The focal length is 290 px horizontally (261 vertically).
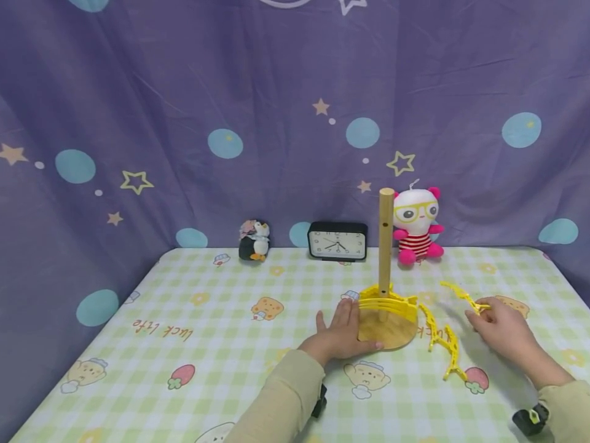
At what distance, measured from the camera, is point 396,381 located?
0.473m

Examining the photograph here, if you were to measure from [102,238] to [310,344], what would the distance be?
0.526 meters

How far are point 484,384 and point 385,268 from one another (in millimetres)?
269

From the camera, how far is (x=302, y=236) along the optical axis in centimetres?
79.1

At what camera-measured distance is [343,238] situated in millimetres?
706

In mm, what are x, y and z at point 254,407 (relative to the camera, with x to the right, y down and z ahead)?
(-50, 263, 385)

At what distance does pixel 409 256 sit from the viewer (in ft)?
2.201

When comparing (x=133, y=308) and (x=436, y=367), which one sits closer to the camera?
(x=436, y=367)

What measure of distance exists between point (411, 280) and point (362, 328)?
18.2 cm

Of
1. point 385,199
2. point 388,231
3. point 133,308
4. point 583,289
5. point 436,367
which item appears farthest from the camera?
point 133,308

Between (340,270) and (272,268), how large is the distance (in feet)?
0.558

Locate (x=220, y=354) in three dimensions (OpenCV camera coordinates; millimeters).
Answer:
(-138, 277, 578)

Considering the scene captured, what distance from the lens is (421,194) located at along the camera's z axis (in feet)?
2.114

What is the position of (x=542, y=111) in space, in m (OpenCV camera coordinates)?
(0.452, -0.224, 0.476)

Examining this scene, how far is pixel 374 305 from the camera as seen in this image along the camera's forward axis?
1.741ft

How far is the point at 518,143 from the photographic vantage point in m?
0.522

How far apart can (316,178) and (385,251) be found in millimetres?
325

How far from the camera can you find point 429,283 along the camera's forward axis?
0.628m

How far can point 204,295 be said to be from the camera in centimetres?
70.8

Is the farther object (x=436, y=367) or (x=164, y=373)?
(x=164, y=373)

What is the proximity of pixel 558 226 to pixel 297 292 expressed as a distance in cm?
61.6

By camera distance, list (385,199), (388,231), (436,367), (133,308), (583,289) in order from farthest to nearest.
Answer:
(133,308) → (583,289) → (436,367) → (388,231) → (385,199)

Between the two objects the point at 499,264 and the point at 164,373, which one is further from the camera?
the point at 499,264
